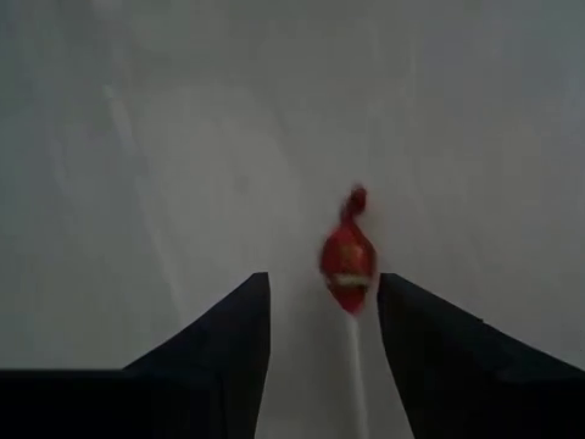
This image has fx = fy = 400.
Which is farther out, the spot at pixel 396,334 or the red lollipop at pixel 347,261? Reply in plain English. My answer is the red lollipop at pixel 347,261.
Find the depth of the spot at pixel 544,315. Round it. Reply in plain English. Approximately 14 cm.
Depth to the stick at pixel 357,361, please. Round it. Reply in plain English. Estimated at 14 cm.
The spot at pixel 85,64 and the spot at pixel 421,206: which is further from the camera? Reply in plain English. The spot at pixel 85,64.
